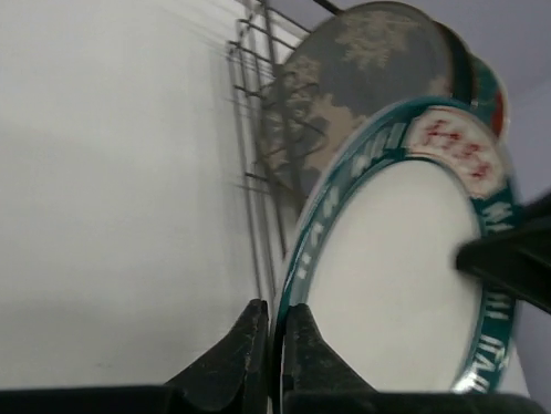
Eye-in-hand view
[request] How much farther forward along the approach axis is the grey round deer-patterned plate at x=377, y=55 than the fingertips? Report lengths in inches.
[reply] around 13.5 inches
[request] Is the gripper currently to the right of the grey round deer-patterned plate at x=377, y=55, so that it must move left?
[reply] no
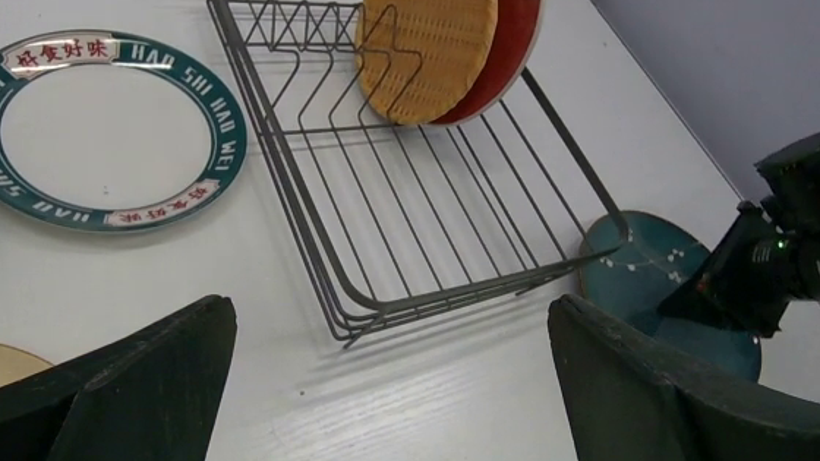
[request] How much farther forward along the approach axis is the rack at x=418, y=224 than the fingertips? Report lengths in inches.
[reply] around 10.0 inches
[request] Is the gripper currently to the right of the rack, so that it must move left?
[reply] no
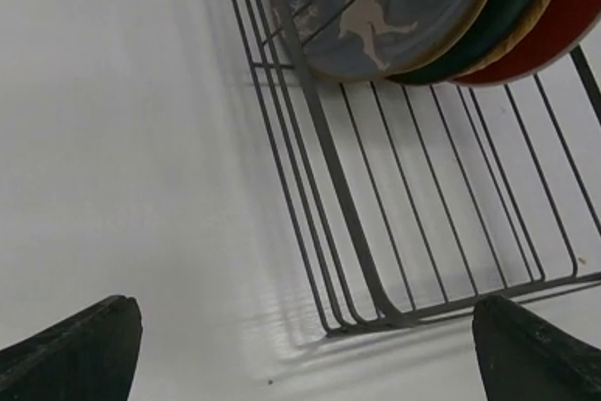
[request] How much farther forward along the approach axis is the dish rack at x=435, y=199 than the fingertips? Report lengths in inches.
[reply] around 9.6 inches
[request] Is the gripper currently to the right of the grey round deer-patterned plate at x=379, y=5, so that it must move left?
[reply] no
